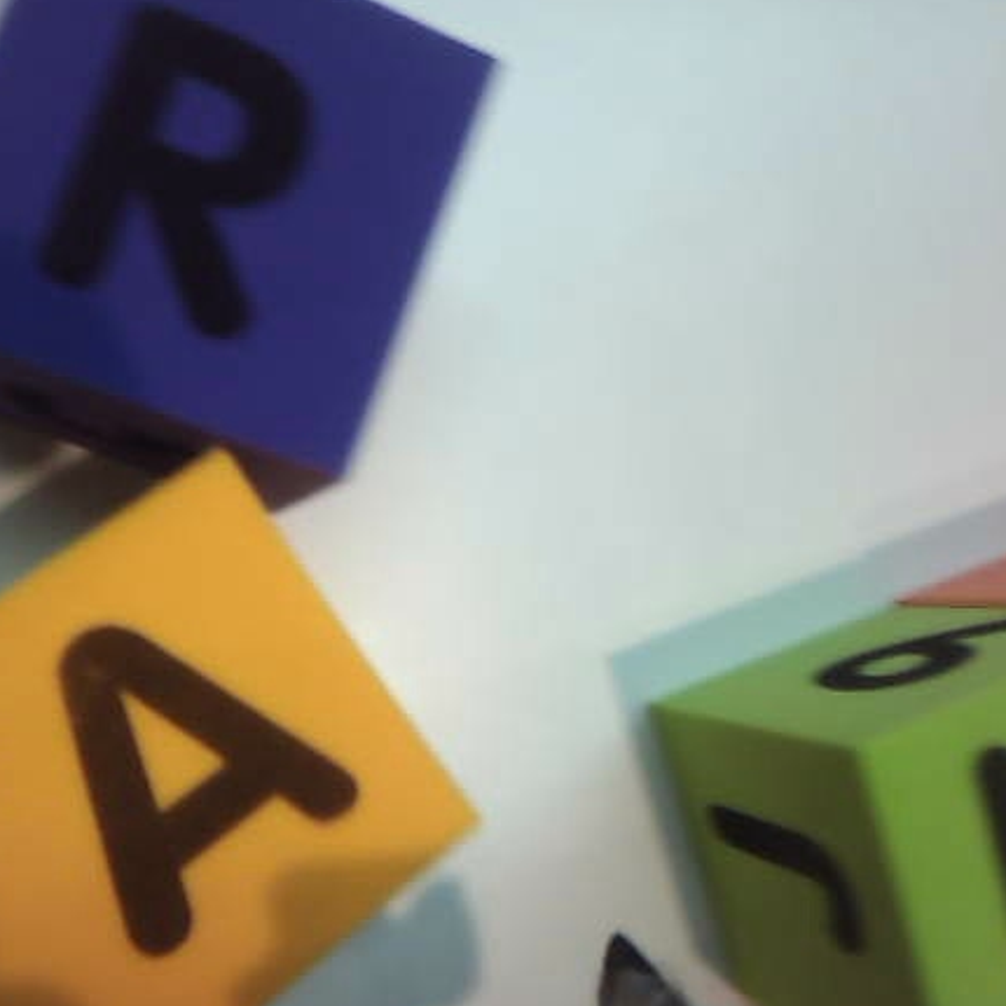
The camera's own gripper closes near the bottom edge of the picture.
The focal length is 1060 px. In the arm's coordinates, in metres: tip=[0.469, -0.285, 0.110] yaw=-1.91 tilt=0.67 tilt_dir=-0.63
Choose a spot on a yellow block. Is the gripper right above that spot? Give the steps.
Yellow block: pixel (134, 777)
Spot straight below the gripper: (264, 968)
Gap right in the picture ≈ -0.012 m
Gap up in the picture ≈ 0.017 m
Picture right, in the arm's axes = (cos(yaw), sin(yaw)) = (cos(-1.91), sin(-1.91)) = (-0.333, -0.943)
Picture up, in the arm's axes = (-sin(yaw), cos(yaw)) = (0.943, -0.333)
Move = gap right × picture right + gap up × picture up = -0.012 × (-0.333, -0.943) + 0.017 × (0.943, -0.333) = (0.020, 0.006) m
Target = tip + move = (0.469, -0.285) + (0.020, 0.006) = (0.489, -0.279) m
Length of the move = √(0.020² + 0.006²) = 0.021 m
Lined up (within 0.02 m)? 0.021 ≥ 0.02, so no
